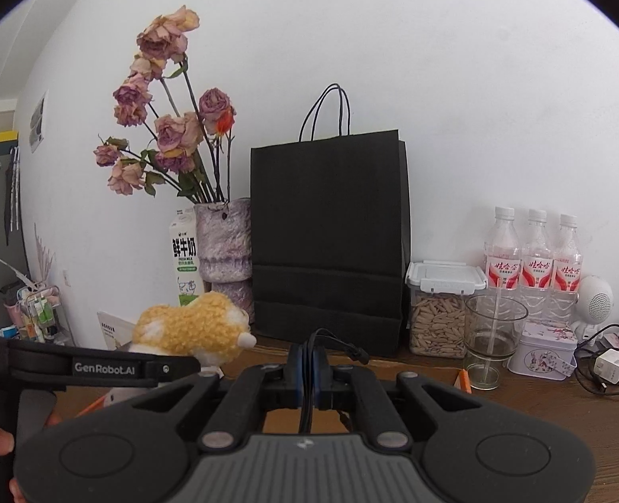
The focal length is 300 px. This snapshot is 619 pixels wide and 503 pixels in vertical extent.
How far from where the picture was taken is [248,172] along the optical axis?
0.598 metres

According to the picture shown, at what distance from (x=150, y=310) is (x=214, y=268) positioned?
1.013ft

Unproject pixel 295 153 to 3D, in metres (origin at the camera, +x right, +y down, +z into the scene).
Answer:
(-0.021, -0.153, 0.446)

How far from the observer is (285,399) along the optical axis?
0.279 feet

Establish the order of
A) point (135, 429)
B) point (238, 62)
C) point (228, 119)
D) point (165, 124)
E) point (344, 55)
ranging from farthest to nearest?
point (238, 62), point (344, 55), point (165, 124), point (228, 119), point (135, 429)

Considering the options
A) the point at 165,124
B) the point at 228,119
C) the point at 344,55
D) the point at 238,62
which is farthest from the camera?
the point at 238,62

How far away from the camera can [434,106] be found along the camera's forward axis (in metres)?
0.430

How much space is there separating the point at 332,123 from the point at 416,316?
357mm

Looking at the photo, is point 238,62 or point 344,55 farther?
point 238,62

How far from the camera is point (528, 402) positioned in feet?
0.857

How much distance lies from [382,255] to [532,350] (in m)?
0.261

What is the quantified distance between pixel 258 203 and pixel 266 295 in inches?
6.18

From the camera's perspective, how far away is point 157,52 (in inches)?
11.66

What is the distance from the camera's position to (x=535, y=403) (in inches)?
10.09

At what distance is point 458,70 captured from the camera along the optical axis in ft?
1.300

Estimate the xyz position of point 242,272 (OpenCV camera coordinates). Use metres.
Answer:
(-0.121, 0.036, 0.526)

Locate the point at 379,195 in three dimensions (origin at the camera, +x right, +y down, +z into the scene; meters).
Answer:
(0.093, -0.077, 0.388)

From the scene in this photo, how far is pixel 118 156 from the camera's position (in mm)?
532

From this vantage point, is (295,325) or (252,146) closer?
(295,325)

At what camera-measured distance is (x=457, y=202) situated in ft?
1.469

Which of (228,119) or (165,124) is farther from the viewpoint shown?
(165,124)

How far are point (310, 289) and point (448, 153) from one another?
0.323 meters

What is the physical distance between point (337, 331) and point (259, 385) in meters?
0.387
